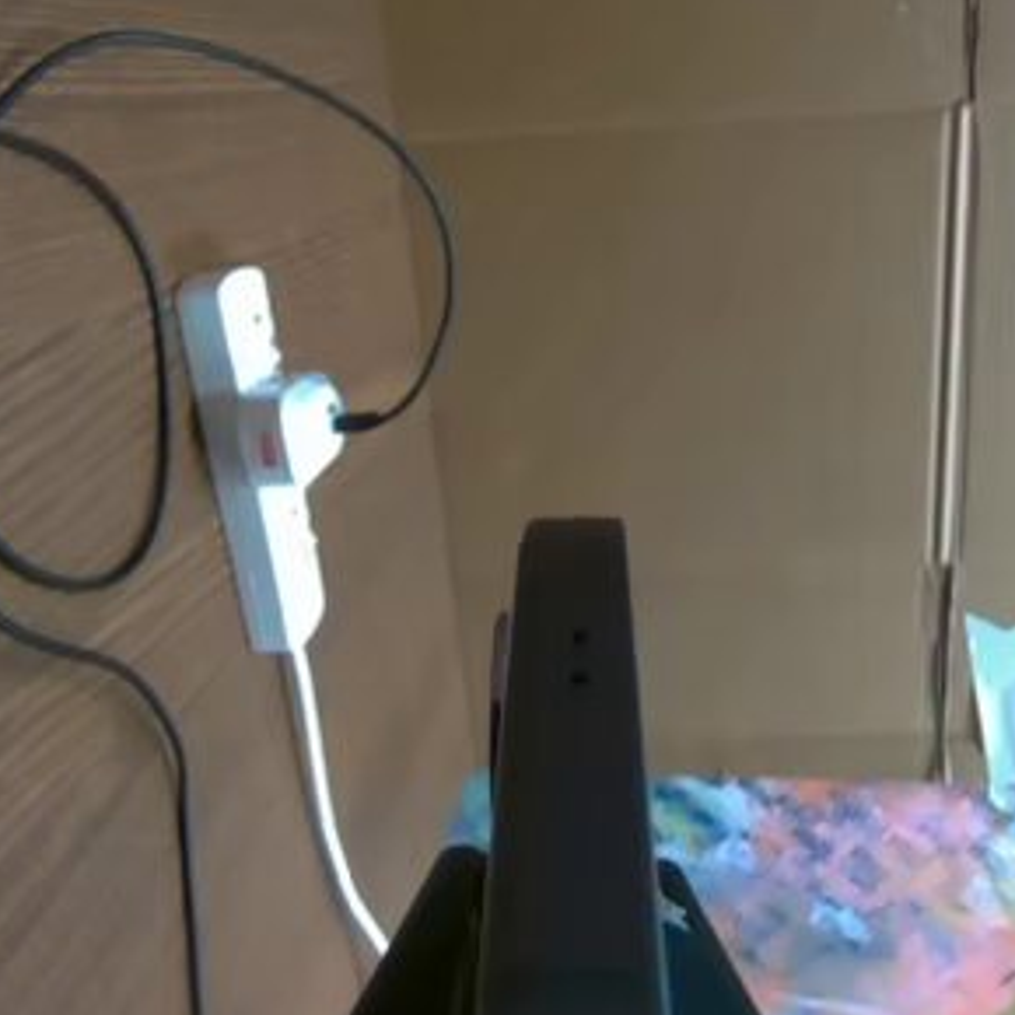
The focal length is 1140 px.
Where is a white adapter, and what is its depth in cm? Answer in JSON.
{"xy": [267, 411], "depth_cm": 55.7}
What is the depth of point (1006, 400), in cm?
92.2
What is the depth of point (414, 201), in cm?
91.2
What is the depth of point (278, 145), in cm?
67.7
